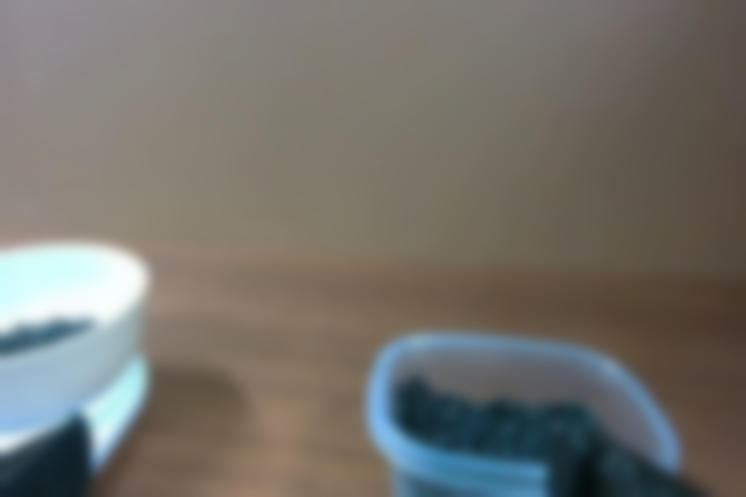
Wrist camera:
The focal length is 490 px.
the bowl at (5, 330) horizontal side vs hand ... left
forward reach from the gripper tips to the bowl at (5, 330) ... 255 millimetres
